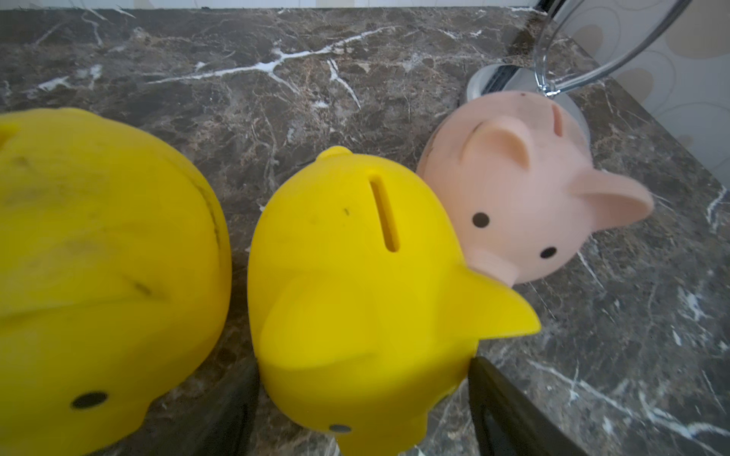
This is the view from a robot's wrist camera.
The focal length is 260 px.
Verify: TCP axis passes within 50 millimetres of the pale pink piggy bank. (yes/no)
no
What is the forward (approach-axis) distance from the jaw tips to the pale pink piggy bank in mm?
56 millimetres
